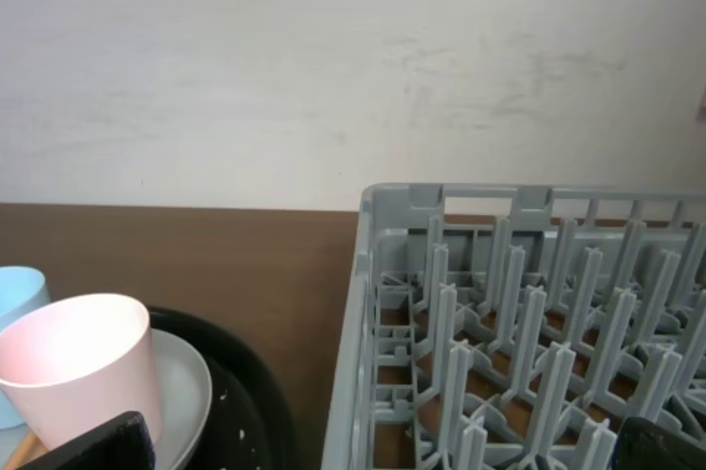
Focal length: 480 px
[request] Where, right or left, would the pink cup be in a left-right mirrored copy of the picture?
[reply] right
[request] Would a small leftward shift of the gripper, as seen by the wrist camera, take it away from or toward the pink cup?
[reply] toward
